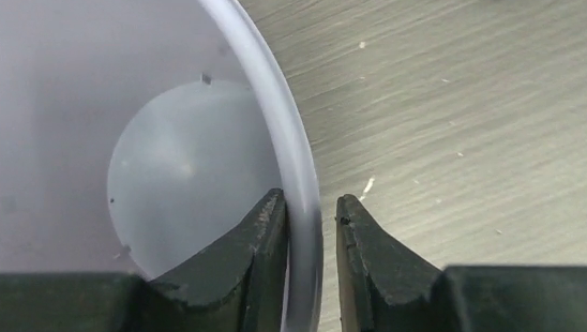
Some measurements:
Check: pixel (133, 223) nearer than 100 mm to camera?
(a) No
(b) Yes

(a)

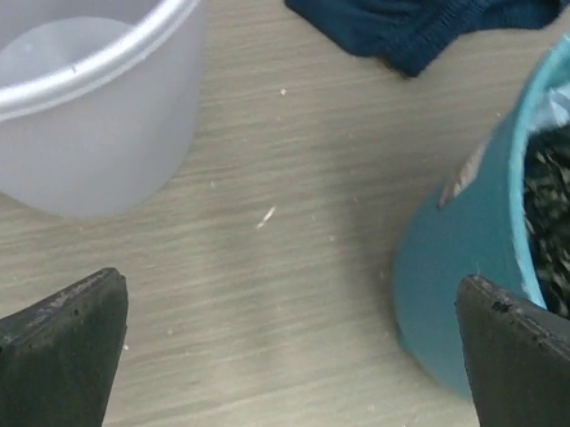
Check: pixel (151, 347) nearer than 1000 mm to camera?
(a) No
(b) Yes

(b)

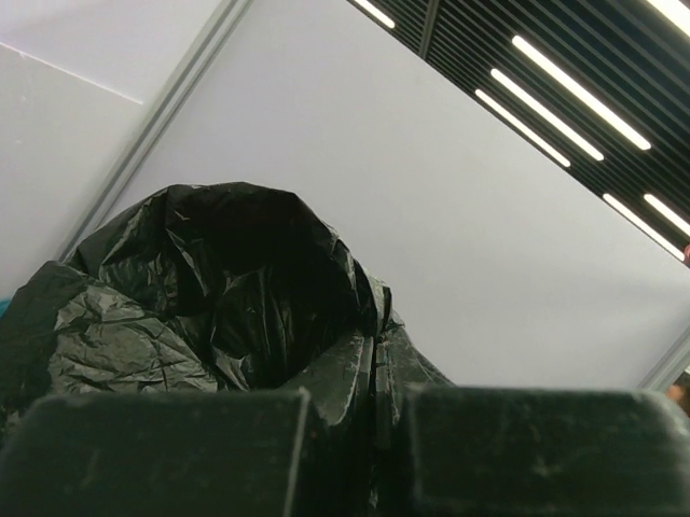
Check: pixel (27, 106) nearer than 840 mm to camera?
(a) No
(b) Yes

(b)

